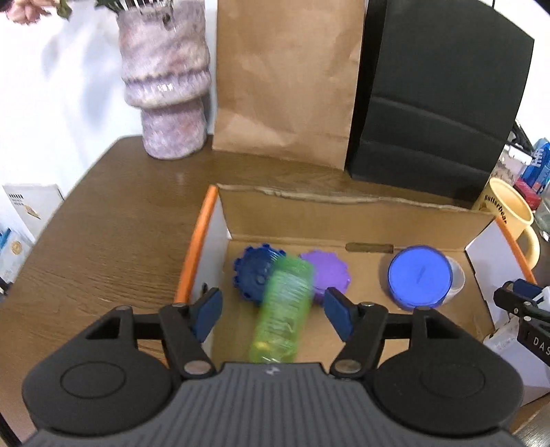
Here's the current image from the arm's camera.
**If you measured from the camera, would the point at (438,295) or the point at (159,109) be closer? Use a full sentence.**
Of the two, the point at (438,295) and the point at (159,109), the one nearest the camera is the point at (438,295).

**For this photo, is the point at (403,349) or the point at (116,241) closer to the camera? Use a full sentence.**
Between the point at (403,349) and the point at (116,241), the one more in the foreground is the point at (403,349).

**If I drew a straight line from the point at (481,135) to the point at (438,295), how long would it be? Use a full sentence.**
The distance of the point at (481,135) from the point at (438,295) is about 266 millimetres.

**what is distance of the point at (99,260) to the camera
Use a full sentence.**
Seen from the camera, the point at (99,260) lies at a depth of 234 millimetres.

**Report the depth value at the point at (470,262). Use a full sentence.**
From the viewpoint of this photo, the point at (470,262) is 258 millimetres away.

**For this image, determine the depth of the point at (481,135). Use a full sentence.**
The range from the camera to the point at (481,135) is 268 millimetres.

